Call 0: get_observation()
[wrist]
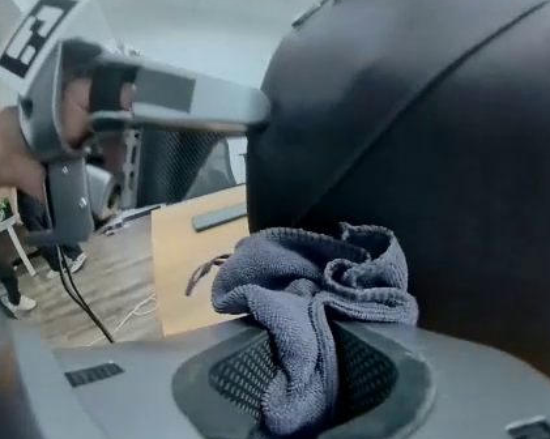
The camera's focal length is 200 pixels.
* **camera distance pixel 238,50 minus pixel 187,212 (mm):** 2210
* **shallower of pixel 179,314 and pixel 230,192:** pixel 179,314
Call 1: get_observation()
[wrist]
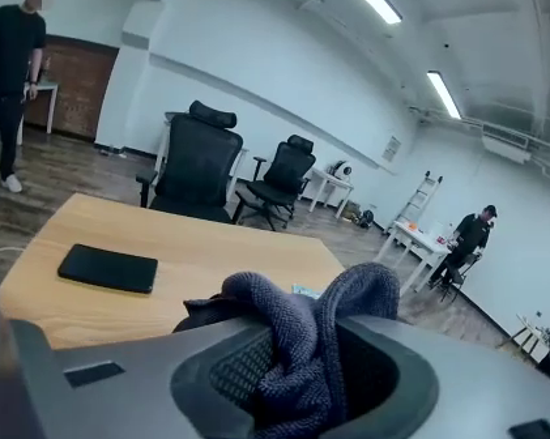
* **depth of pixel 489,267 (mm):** 2309
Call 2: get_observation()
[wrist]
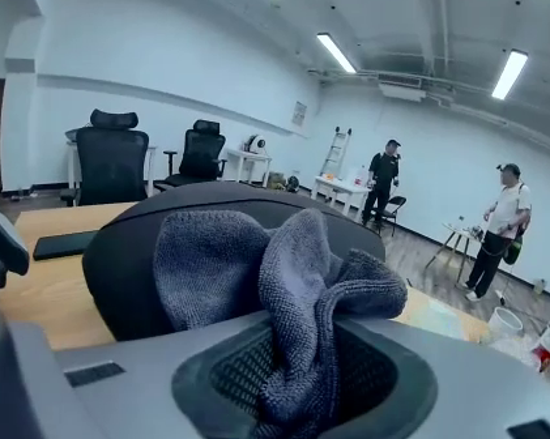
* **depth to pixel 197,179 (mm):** 2446
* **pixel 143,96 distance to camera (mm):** 2397
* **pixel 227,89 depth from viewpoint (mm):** 3164
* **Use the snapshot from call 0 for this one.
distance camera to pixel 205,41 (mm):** 2463
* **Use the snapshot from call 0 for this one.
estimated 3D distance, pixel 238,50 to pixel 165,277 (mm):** 3835
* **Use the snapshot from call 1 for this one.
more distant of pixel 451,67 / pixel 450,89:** pixel 450,89
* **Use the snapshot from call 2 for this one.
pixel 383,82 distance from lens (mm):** 3099
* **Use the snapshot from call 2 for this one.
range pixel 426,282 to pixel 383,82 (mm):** 3787
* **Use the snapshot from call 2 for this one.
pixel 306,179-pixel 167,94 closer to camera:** pixel 167,94
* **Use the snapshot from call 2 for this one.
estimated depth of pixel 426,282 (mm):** 1925
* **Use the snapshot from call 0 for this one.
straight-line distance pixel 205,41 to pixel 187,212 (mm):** 3508
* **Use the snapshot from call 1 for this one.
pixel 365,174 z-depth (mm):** 4143
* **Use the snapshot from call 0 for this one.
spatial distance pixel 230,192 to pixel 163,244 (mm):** 298
